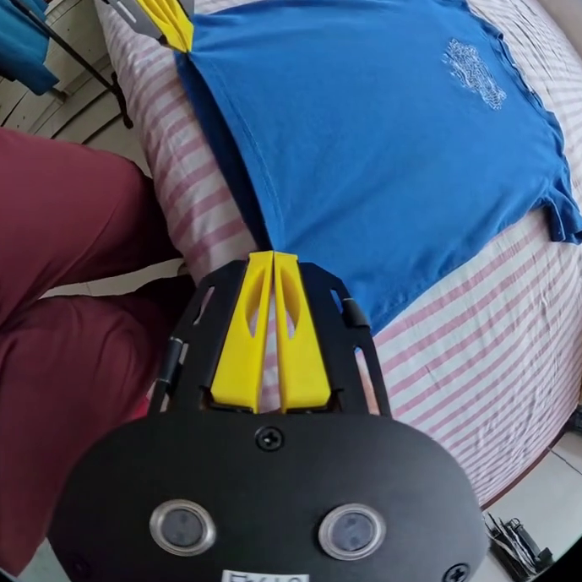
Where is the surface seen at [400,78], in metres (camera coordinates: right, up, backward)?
(0.174, 0.304, -0.238)

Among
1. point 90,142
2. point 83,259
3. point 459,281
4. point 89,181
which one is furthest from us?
point 90,142

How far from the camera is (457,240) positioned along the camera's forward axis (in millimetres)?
280

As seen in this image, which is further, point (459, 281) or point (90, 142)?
point (90, 142)

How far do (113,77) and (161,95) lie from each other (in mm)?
1202

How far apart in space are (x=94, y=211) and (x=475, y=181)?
53.6 cm

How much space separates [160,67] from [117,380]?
493 millimetres

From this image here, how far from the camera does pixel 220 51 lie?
21.4cm

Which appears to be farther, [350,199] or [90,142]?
[90,142]

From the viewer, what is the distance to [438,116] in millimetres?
249

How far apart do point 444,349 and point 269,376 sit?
25.8cm

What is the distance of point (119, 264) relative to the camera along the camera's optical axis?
0.37 meters

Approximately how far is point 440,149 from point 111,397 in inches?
23.19

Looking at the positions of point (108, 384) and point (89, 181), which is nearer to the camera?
point (89, 181)

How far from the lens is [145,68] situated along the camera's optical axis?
22.4 centimetres

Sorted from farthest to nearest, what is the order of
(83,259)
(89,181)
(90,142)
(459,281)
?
(90,142) → (459,281) → (83,259) → (89,181)

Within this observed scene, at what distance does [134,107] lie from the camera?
0.866ft

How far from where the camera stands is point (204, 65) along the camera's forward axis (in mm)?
215

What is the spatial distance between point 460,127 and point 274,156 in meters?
0.30

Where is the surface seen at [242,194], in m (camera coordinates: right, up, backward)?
(-0.056, 0.109, -0.251)

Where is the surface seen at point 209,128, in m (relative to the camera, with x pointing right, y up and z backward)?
(-0.101, 0.200, -0.238)

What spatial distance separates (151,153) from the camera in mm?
273

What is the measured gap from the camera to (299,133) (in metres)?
0.25
